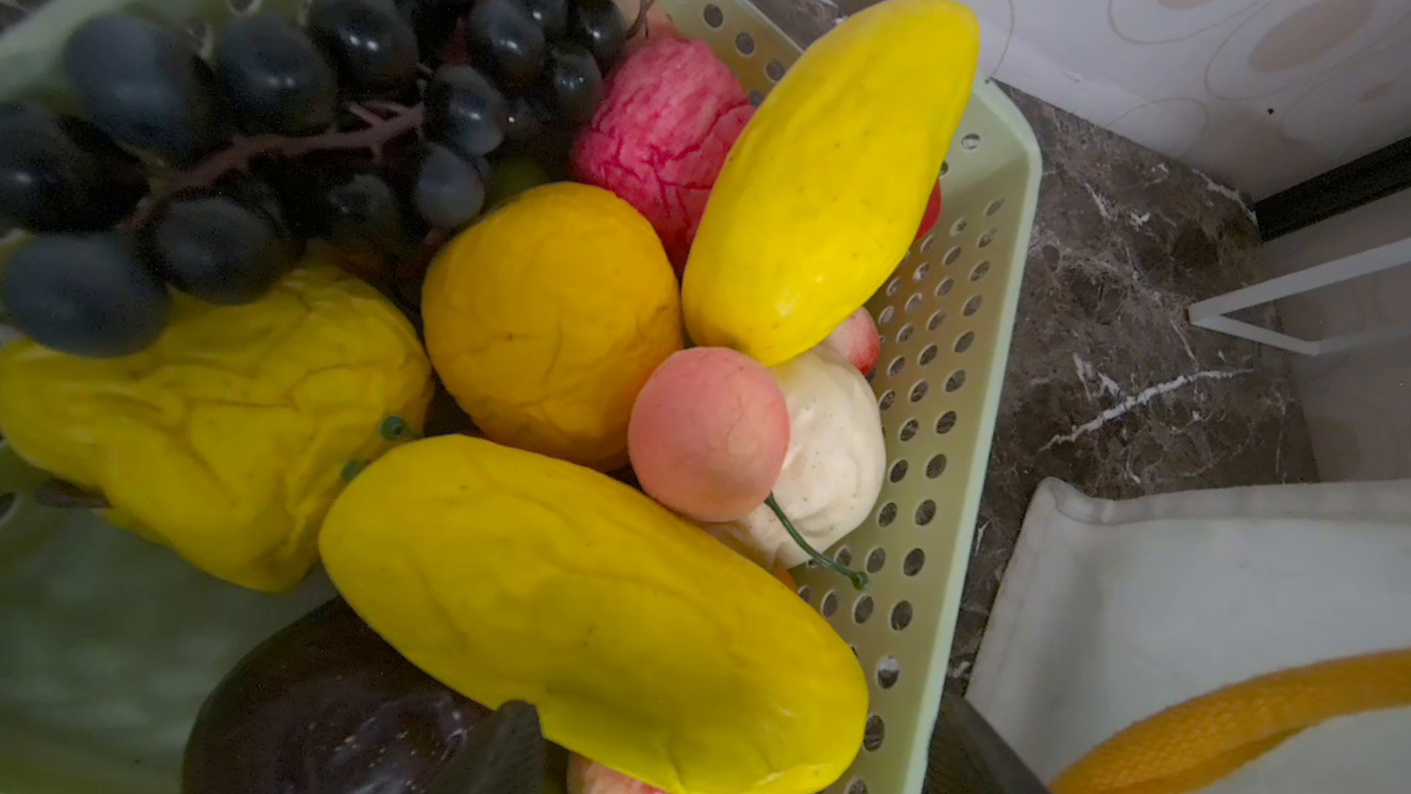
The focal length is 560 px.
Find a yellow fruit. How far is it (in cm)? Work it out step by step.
Location: (819, 195)
Endpoints: (739, 137), (923, 210)
Size in the image = √((923 − 739)² + (210 − 137)²) = 198 px
Actual size ≈ 5.2 cm
Depth = focal length × actual size / size in the image = 560 × 5.2 / 198 = 14.7 cm
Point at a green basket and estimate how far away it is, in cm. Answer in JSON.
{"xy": [86, 637], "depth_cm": 13.2}
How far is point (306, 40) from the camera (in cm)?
10.1
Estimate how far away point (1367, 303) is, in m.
0.476
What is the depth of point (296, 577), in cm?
11.9
